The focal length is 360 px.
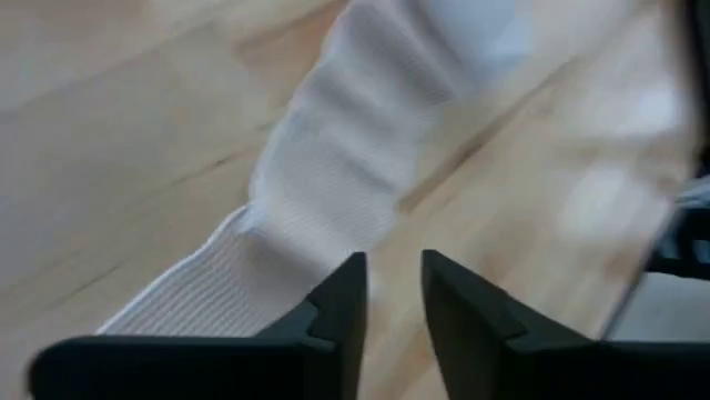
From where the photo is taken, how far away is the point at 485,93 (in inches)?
9.25

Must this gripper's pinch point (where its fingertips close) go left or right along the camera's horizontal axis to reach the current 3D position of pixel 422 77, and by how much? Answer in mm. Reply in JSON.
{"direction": "right", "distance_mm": 27}

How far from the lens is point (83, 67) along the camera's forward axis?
125mm

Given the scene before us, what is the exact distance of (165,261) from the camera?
5.56 inches

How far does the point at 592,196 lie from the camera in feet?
1.03

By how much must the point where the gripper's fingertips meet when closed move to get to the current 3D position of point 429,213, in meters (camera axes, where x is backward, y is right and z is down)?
(-0.104, 0.033, -0.012)

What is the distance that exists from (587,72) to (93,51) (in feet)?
1.12

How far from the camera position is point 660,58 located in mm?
374

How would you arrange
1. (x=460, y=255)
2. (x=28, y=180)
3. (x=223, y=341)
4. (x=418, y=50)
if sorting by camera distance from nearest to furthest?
(x=223, y=341), (x=28, y=180), (x=418, y=50), (x=460, y=255)

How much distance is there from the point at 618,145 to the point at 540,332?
358 millimetres

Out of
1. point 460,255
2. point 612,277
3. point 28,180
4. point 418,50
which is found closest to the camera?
point 28,180

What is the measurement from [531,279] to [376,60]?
199mm

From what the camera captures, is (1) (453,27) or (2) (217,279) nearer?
(2) (217,279)

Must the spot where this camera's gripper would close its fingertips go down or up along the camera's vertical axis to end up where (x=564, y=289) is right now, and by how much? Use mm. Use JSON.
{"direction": "down", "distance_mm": 53}

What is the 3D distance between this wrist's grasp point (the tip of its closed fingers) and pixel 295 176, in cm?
7.7

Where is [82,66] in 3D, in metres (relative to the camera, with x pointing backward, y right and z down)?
(-0.124, -0.096, -0.048)

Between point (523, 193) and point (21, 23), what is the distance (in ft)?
0.91

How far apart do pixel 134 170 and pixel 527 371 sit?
14.1 cm

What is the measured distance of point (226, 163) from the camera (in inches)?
5.97

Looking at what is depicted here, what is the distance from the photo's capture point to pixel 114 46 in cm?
12.9

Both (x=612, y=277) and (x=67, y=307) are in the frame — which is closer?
(x=67, y=307)

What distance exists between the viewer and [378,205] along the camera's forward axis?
19.4 cm

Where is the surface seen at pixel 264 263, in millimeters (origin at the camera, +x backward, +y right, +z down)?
(-162, -42, 28)

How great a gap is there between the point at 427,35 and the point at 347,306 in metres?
0.18

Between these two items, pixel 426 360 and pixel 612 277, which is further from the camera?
pixel 612 277

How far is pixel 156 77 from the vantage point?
0.14 m

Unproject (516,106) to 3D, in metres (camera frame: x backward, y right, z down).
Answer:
(-0.252, 0.112, -0.068)
